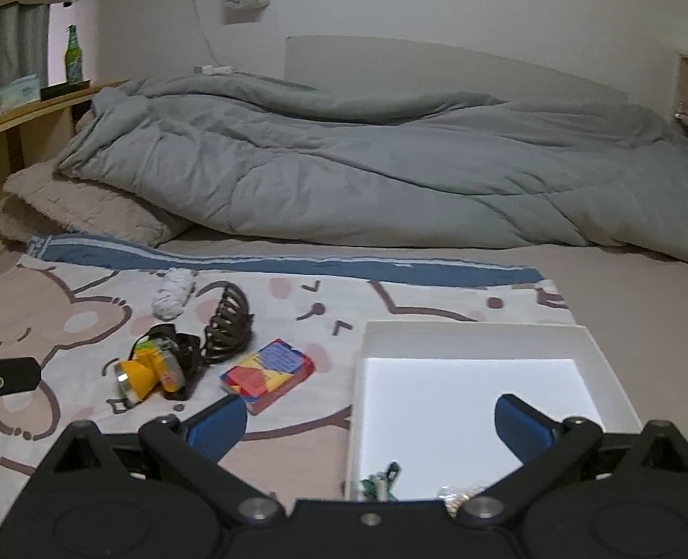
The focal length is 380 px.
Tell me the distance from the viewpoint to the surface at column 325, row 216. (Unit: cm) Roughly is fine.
Depth: 69 centimetres.
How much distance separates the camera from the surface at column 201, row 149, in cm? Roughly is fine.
That's 71 centimetres.
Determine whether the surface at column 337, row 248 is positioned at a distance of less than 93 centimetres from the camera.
yes
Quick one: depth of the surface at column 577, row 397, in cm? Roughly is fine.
Depth: 36 centimetres.
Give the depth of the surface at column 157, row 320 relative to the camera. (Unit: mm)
The depth is 495 millimetres.
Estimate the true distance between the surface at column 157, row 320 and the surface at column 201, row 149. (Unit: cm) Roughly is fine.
My estimate is 38 centimetres.
